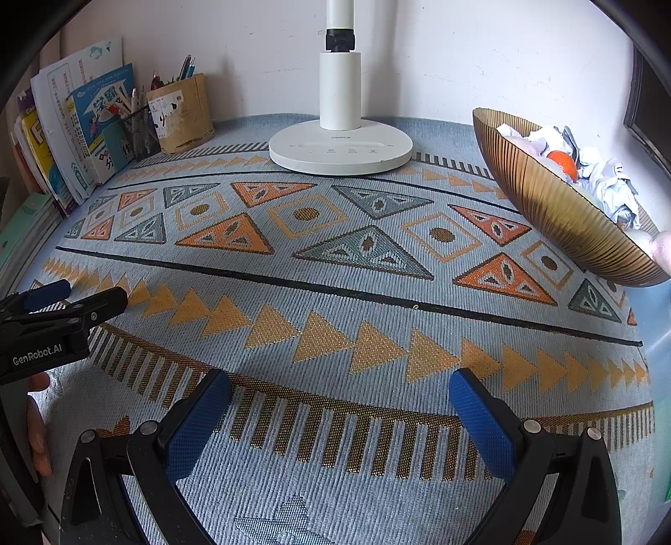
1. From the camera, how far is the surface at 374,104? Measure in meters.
~0.287 m
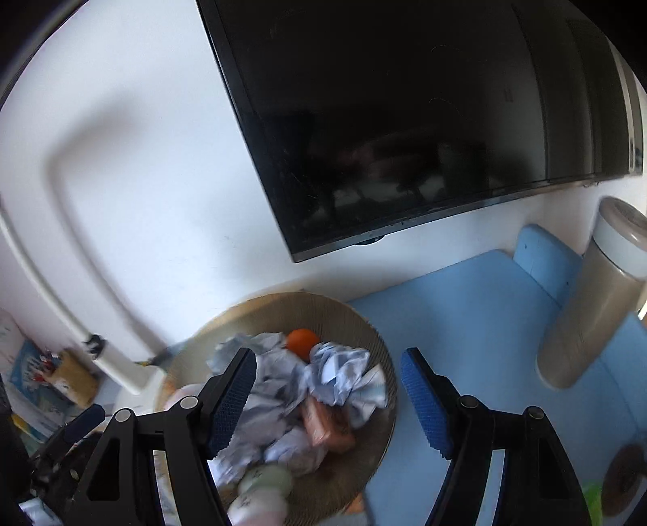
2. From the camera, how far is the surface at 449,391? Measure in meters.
~0.074 m
